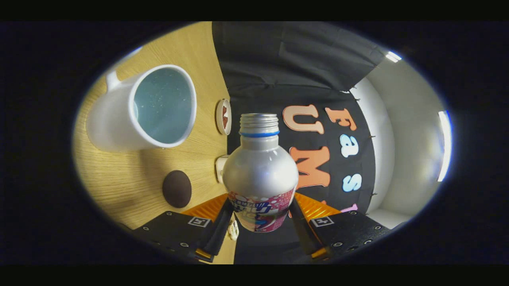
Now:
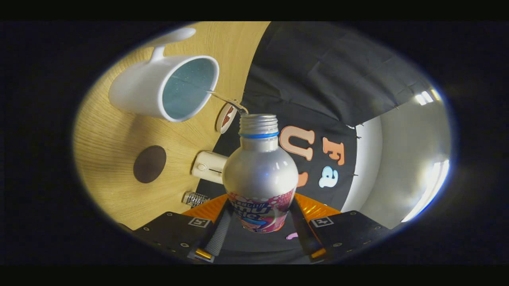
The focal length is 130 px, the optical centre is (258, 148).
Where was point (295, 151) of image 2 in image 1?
[304, 128]
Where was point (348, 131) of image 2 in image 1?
[345, 96]
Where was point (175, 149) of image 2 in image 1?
[192, 167]
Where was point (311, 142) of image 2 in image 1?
[315, 115]
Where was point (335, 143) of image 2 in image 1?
[339, 110]
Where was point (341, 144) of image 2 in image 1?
[345, 110]
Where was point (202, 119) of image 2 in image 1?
[202, 128]
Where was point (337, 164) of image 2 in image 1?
[350, 130]
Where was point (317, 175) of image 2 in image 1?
[337, 146]
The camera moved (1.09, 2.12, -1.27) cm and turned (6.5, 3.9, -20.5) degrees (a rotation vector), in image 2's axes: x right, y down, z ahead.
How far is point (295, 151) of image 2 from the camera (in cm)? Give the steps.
In image 1: (304, 128)
Lens distortion: small
With the camera's turn undone = (304, 128) rotated by (-6.5, -3.9, 20.5) degrees = (296, 158)
Disparity in y = 158 − 151 = 7 px, too small to triangulate
Estimated depth ≈ 87.4 cm
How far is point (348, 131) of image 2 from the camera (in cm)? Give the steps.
In image 1: (345, 96)
Lens distortion: too large to triangulate
Estimated depth ≈ 100.4 cm
